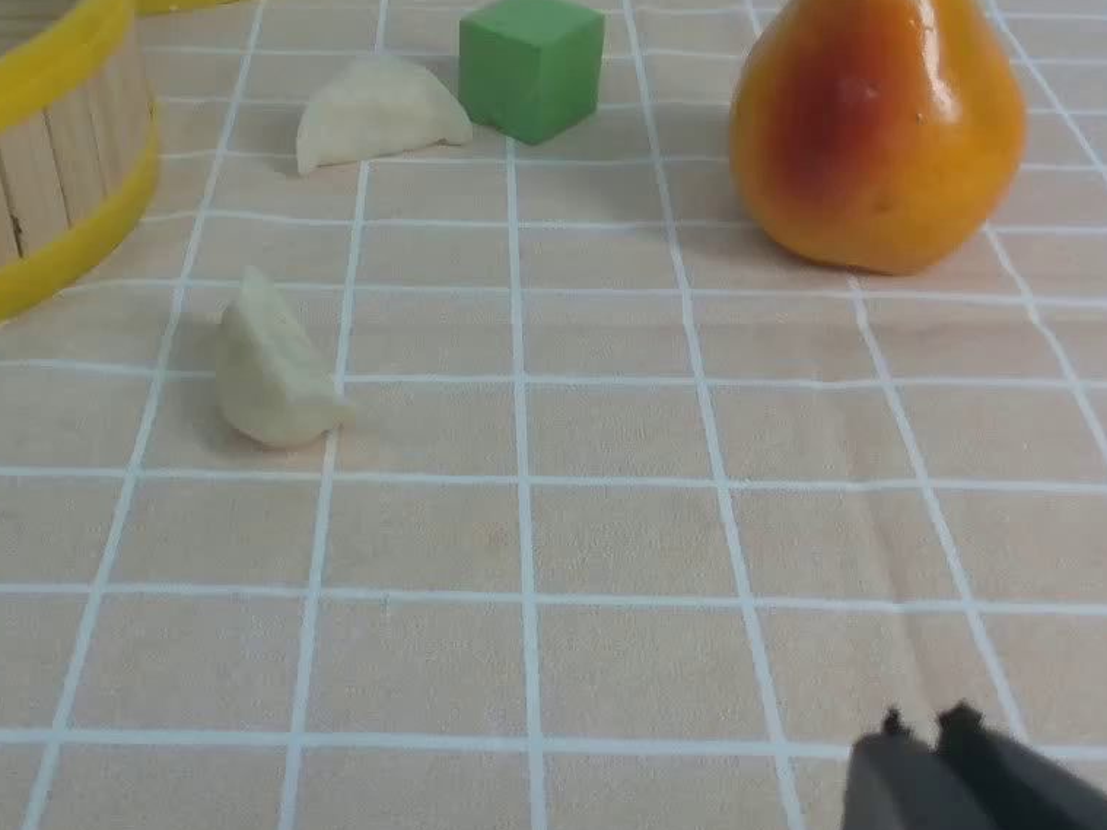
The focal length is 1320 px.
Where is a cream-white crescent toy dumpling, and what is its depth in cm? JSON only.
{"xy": [382, 110], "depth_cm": 43.4}
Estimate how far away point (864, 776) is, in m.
0.10
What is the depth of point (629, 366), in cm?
35.9
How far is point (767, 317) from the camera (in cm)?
37.4
